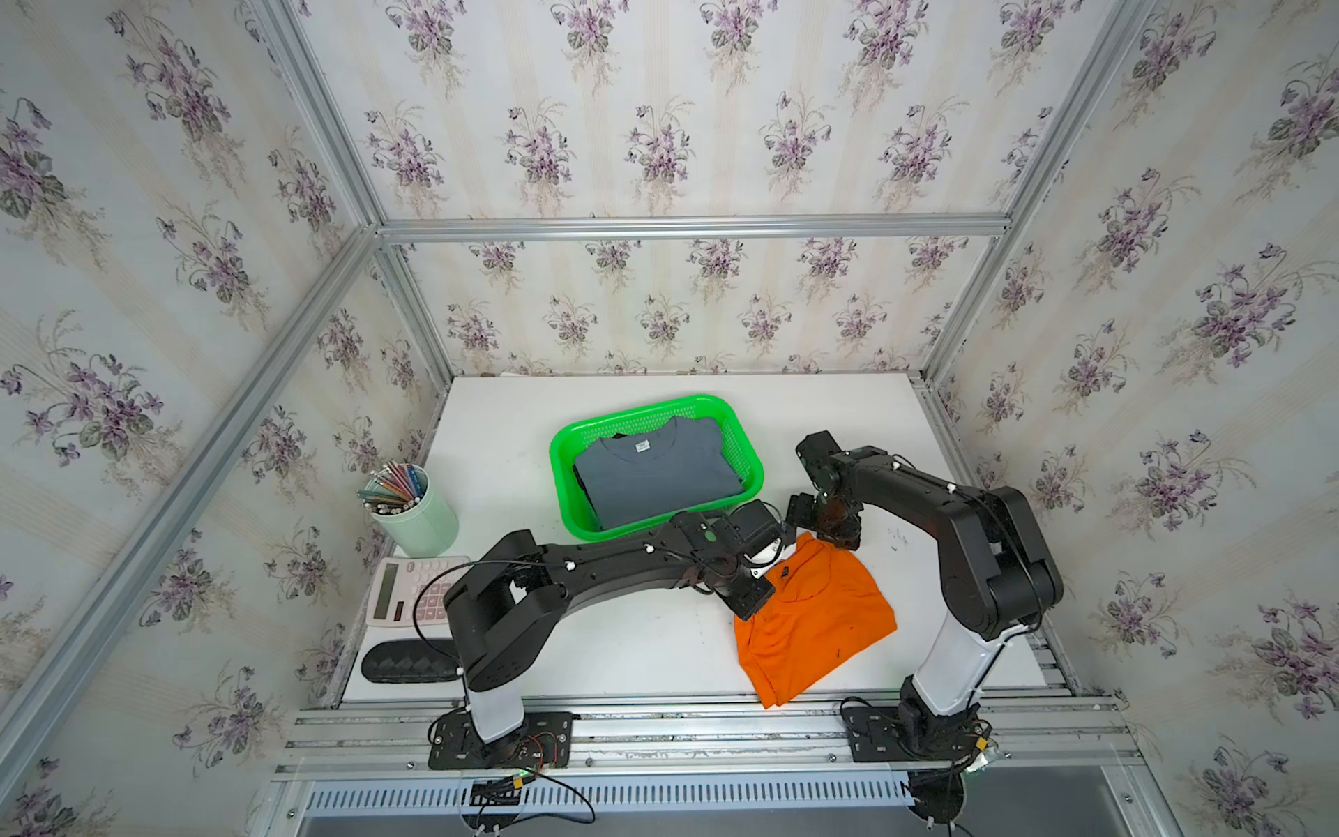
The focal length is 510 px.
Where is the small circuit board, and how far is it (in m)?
(496, 792), 0.730 m
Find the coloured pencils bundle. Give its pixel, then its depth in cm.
(398, 487), 88.3 cm
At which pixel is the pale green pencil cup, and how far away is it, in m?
(402, 498), 0.892 m
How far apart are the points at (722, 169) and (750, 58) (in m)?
0.17
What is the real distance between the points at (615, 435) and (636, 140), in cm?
54.2
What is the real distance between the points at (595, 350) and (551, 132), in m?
0.48
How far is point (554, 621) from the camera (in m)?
0.45
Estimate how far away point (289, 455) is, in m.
0.78
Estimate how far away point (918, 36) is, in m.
0.77
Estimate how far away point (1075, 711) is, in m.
0.79
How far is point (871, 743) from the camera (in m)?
0.74
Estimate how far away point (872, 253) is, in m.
1.04
